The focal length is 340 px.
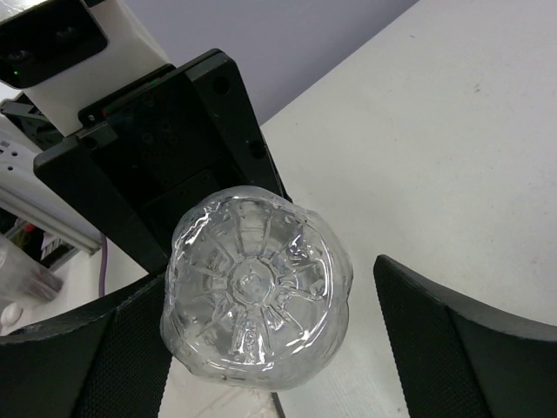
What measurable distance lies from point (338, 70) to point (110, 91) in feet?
2.089

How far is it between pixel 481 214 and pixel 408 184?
10.4 centimetres

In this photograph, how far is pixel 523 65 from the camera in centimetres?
47.8

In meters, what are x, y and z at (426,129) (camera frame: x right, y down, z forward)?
(0.208, -0.126, 0.505)

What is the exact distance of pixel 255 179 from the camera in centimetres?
17.3

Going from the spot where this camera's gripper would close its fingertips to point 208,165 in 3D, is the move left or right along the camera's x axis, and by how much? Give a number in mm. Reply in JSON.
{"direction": "left", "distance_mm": 39}

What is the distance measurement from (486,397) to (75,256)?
3.112 ft

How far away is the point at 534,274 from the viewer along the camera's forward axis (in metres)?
0.332

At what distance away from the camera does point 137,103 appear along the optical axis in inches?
5.92

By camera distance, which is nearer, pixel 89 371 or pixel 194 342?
pixel 89 371

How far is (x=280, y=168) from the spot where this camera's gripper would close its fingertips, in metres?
0.491

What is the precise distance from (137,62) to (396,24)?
2.300 ft

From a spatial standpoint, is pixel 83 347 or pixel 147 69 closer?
pixel 83 347

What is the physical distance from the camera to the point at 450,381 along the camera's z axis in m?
0.085

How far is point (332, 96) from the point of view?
2.200 feet

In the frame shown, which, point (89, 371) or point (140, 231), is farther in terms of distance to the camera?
point (140, 231)

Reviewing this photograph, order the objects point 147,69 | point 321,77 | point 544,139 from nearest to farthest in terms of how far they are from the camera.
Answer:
point 147,69 → point 544,139 → point 321,77

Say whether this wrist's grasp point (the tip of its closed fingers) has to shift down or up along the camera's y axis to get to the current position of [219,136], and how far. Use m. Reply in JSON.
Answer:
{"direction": "up", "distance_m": 0.055}

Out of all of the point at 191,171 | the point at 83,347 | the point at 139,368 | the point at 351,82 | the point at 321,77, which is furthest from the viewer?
the point at 321,77

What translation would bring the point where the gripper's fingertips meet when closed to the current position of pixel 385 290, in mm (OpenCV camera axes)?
(42, 12, -13)

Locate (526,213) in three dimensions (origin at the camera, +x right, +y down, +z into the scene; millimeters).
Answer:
(262, -1, 367)

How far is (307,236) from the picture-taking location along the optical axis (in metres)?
0.120

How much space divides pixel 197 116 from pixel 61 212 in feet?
2.194

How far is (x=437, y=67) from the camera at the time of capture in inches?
22.25

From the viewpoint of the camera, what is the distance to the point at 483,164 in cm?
42.6

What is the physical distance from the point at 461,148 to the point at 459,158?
1.6 centimetres

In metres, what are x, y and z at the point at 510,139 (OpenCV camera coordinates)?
(0.282, -0.094, 0.425)
